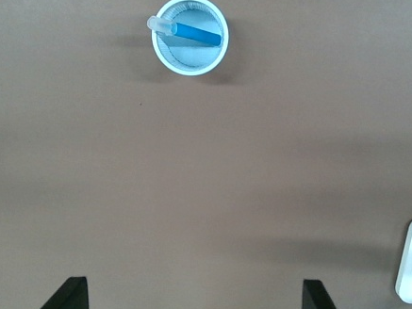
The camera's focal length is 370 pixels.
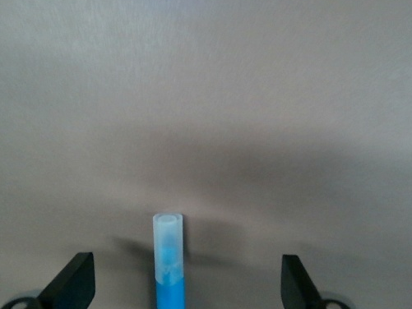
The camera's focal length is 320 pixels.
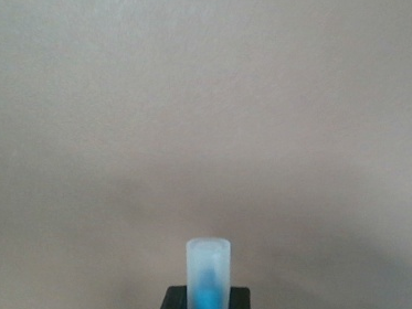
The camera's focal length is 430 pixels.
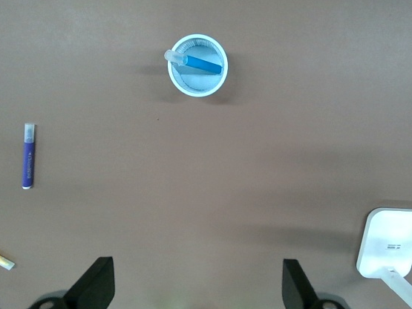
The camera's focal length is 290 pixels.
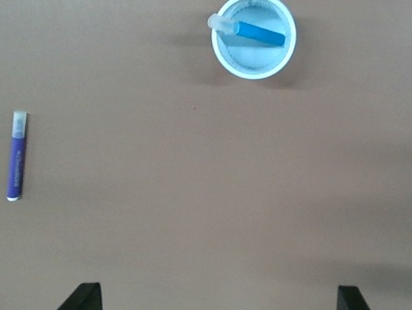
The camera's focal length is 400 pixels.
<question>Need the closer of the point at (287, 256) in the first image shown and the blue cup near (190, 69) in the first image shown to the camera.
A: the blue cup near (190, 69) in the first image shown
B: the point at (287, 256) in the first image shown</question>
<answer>A</answer>
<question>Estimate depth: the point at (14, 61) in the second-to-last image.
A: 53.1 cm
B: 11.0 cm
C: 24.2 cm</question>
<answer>A</answer>
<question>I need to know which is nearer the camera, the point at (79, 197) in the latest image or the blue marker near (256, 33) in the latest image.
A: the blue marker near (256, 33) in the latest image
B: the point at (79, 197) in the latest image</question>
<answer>A</answer>
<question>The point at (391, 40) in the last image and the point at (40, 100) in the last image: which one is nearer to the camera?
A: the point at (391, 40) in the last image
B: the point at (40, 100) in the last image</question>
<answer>A</answer>
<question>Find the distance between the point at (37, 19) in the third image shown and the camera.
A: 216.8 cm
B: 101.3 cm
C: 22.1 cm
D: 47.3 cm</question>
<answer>C</answer>
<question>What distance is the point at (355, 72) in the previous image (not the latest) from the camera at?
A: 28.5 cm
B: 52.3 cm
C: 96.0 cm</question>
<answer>B</answer>
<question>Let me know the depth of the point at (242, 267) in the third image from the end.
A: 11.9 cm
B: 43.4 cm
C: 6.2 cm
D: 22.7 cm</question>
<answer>D</answer>
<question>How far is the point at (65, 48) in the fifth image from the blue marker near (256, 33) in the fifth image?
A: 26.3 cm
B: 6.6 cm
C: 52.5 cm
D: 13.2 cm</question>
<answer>A</answer>
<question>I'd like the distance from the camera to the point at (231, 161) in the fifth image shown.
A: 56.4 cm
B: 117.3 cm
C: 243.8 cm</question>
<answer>A</answer>
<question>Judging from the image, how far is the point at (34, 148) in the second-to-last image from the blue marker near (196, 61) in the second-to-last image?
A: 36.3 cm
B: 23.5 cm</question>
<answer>A</answer>
